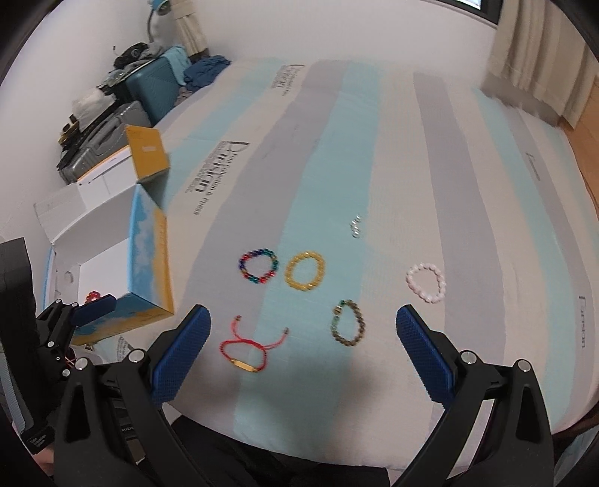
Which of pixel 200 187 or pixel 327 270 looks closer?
pixel 327 270

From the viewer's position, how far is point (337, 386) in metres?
0.279

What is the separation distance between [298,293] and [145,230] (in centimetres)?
28.7

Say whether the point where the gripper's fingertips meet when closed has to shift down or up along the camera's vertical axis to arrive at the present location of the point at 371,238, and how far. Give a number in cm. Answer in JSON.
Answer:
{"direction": "up", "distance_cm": 4.6}

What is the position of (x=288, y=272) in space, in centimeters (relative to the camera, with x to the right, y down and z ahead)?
(-2.7, 4.6, 37.0)

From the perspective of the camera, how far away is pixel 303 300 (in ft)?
1.136

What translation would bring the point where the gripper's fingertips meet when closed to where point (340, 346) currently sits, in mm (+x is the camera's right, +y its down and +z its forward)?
(50, 111, 179)

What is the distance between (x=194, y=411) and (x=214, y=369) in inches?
3.58

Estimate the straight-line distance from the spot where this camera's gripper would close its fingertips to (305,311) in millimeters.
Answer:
218

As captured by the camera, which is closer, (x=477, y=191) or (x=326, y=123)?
(x=477, y=191)

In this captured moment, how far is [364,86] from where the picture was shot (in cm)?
70.3

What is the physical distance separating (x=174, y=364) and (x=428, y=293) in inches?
14.26

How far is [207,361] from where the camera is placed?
11.91 inches

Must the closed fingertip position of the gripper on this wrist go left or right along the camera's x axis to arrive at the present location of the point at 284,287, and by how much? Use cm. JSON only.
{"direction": "left", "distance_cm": 3.3}

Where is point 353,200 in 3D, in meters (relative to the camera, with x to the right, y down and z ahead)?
(0.096, -0.086, 0.441)

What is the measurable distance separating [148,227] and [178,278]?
0.111 meters

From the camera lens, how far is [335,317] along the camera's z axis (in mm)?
328

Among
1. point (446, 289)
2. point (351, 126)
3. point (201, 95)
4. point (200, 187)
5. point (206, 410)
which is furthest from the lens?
point (201, 95)

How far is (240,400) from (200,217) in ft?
1.161

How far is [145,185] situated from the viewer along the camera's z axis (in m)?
0.523

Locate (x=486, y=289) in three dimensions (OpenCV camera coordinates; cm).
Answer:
(33.3, 8.3, 32.2)

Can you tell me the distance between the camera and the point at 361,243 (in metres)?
0.389

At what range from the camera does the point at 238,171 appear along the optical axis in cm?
51.2

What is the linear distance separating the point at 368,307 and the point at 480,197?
0.405 m

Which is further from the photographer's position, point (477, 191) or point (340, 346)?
point (477, 191)

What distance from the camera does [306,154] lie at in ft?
1.728

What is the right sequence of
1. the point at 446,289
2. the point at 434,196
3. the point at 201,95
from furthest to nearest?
the point at 201,95 > the point at 434,196 > the point at 446,289
